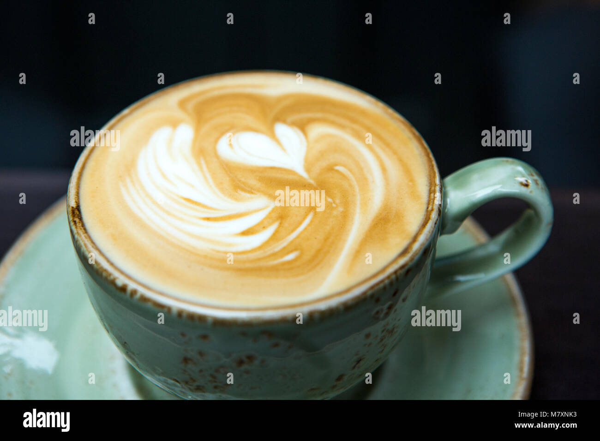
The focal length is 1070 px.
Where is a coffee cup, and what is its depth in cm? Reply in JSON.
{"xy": [276, 244], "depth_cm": 26.4}
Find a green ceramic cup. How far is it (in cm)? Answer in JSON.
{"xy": [326, 319], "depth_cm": 24.8}
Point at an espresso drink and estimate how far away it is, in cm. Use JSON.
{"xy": [255, 190], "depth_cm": 27.8}
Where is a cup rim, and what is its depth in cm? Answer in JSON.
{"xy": [249, 312], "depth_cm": 24.6}
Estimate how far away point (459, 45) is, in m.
0.43
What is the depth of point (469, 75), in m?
0.44
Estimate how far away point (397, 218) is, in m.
0.27
